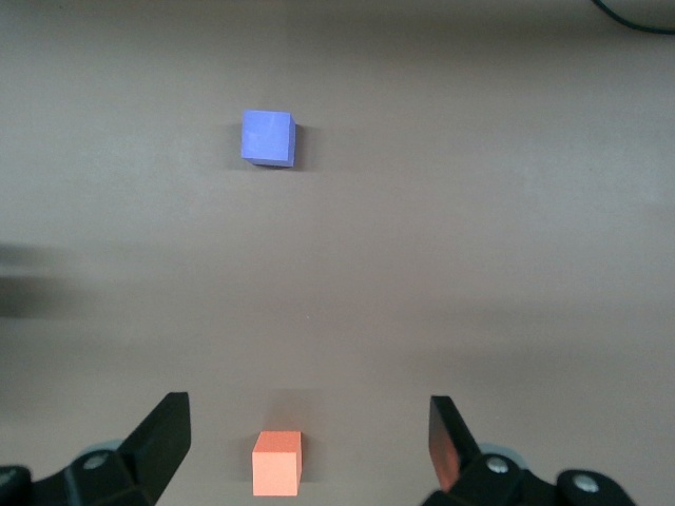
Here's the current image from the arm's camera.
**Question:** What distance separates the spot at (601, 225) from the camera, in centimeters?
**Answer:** The distance from the camera to the spot at (601, 225) is 58.0 centimetres.

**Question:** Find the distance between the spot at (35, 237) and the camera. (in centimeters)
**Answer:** Seen from the camera, the spot at (35, 237) lies at a depth of 58.5 centimetres.

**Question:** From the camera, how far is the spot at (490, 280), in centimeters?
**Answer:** Looking through the camera, the spot at (490, 280) is about 58.7 centimetres away.

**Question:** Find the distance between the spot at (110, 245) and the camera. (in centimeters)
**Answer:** Seen from the camera, the spot at (110, 245) lies at a depth of 58.6 centimetres.

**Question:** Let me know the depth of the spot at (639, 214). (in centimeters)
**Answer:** From the viewpoint of this photo, the spot at (639, 214) is 57.8 centimetres away.

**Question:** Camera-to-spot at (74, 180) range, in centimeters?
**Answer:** The distance between the lens and the spot at (74, 180) is 57.7 centimetres.

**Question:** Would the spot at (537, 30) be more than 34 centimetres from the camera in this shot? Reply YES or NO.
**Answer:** YES

